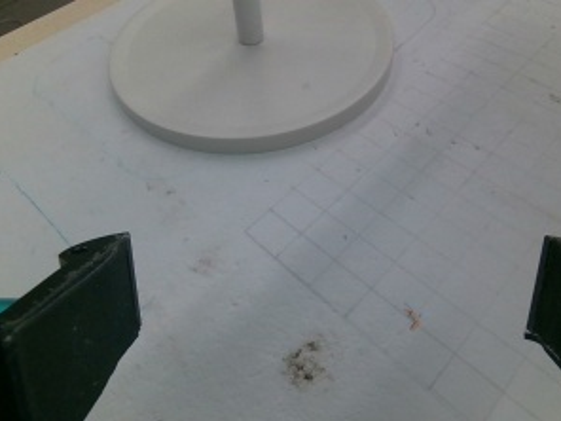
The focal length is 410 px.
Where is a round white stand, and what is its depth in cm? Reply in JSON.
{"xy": [256, 73], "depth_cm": 28.7}
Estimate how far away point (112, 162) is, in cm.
26.5
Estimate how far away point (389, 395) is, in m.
0.181
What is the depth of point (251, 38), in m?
0.300
